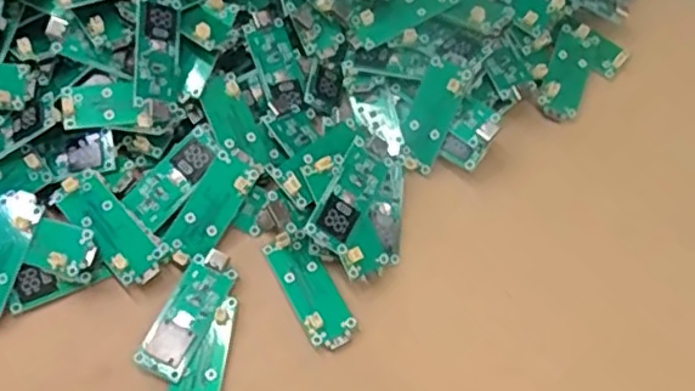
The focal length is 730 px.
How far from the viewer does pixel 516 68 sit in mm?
327

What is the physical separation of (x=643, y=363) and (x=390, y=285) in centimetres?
10.1

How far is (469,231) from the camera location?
0.305m

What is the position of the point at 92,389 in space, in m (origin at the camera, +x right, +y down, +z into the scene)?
(-0.094, 0.072, 0.268)

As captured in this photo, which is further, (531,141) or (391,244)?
(531,141)

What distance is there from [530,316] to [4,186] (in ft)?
0.712

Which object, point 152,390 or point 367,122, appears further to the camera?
point 367,122

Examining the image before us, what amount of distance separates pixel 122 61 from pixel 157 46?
0.065 feet

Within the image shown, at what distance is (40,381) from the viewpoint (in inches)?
10.59

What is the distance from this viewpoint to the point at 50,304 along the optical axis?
28.3cm

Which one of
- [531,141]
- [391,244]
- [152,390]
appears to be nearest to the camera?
[152,390]

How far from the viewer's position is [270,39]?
321 millimetres

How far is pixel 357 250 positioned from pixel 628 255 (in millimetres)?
116

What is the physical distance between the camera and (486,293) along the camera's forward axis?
29.2 cm

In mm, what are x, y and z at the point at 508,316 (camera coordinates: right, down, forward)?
(64, 48, 288)

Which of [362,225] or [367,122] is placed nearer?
[362,225]

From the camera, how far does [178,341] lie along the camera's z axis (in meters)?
0.271

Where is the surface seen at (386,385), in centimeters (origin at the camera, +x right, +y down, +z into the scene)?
(1.5, 7.1, 27.0)

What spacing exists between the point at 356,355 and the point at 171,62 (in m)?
0.140

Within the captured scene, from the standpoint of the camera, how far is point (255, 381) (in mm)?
272

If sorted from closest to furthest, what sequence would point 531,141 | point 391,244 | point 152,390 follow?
point 152,390
point 391,244
point 531,141

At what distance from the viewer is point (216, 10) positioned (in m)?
0.316

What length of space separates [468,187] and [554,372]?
85 millimetres
